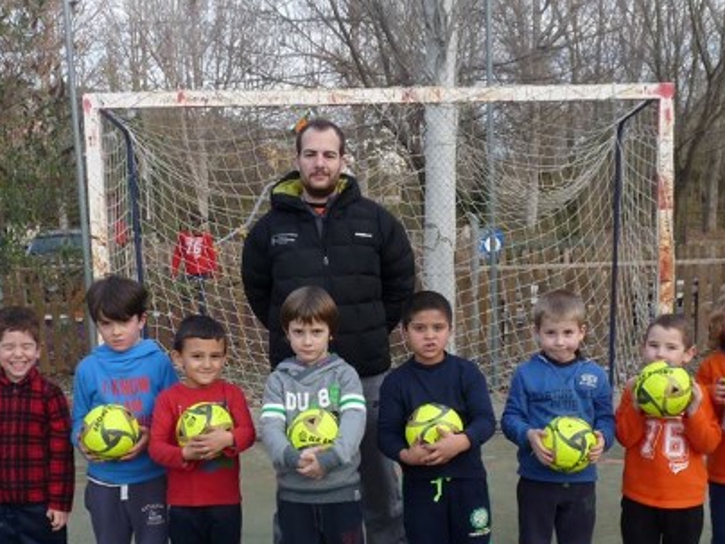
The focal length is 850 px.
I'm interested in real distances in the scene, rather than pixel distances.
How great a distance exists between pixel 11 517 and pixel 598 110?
1099cm

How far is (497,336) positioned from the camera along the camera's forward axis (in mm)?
7630

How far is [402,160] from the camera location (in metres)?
9.14

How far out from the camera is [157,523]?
11.3 ft

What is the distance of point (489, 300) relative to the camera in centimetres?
821

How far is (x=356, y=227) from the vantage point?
3623 millimetres

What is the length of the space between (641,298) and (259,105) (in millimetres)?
4012

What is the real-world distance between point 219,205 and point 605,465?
13.6 feet

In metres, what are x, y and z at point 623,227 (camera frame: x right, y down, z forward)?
(2.06, -0.35, 6.69)

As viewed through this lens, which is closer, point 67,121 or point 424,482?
point 424,482

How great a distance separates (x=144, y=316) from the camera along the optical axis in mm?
3590

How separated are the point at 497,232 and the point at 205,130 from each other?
11.9 feet

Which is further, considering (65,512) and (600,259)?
(600,259)

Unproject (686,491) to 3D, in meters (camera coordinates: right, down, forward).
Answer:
(1.25, 0.85, 3.21)

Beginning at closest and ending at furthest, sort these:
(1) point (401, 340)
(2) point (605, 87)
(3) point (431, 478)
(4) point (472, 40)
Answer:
1. (3) point (431, 478)
2. (2) point (605, 87)
3. (1) point (401, 340)
4. (4) point (472, 40)

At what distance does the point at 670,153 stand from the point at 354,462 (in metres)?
3.04

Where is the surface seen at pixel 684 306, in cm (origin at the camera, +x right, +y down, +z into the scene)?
(361, 38, 941)

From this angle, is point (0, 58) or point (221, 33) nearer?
point (0, 58)

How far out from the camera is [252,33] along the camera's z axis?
12.9 m

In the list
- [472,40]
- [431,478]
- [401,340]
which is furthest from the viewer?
[472,40]

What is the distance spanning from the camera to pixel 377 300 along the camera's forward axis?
3.68 m

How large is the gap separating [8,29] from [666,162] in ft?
20.8

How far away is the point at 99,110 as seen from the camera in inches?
201
